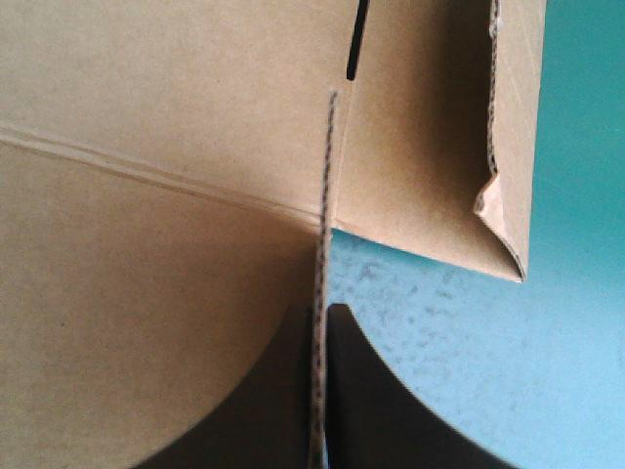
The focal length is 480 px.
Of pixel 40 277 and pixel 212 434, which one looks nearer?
pixel 212 434

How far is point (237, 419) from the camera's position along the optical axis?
72 mm

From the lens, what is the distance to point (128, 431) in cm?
17.3

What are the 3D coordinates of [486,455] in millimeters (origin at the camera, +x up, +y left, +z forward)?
(-31, -22, 62)

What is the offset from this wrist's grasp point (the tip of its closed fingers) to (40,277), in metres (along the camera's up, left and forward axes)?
(0.010, 0.092, 0.040)

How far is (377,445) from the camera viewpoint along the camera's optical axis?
0.211 ft

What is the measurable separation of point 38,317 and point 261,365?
0.358 ft

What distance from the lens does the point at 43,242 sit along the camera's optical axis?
163mm

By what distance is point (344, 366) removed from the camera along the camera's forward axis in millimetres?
89

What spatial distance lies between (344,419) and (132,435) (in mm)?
131

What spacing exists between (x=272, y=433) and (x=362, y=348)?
32 mm

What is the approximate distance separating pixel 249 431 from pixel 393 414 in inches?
0.85

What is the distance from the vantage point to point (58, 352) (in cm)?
16.4

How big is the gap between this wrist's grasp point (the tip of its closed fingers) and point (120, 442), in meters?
0.098

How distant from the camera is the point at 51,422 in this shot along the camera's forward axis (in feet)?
0.534

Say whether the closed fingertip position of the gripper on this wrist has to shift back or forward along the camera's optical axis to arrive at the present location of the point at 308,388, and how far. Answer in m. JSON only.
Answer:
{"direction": "back", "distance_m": 0.035}

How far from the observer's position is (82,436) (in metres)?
0.167

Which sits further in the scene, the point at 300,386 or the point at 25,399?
the point at 25,399

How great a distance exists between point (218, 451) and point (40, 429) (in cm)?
13.3

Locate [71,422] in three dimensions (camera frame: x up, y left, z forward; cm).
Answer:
(-7.2, 8.2, 16.5)

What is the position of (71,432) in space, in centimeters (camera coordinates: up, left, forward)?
(-7.5, 8.2, 16.5)

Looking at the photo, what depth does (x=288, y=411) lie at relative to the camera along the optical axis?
0.242 feet

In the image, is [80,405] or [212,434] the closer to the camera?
[212,434]
